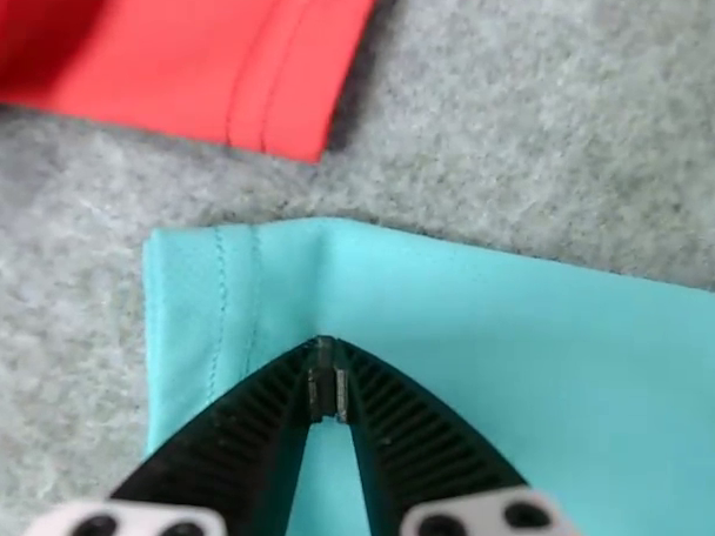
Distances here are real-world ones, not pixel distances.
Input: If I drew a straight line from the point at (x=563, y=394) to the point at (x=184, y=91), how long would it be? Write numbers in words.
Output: Ten centimetres
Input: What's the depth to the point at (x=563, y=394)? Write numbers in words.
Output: Thirteen centimetres
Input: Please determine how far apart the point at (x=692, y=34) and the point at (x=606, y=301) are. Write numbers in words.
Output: Six centimetres
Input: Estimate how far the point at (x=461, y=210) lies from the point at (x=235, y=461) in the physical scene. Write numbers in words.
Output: Seven centimetres
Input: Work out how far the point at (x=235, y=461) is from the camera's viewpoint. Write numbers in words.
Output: Nine centimetres
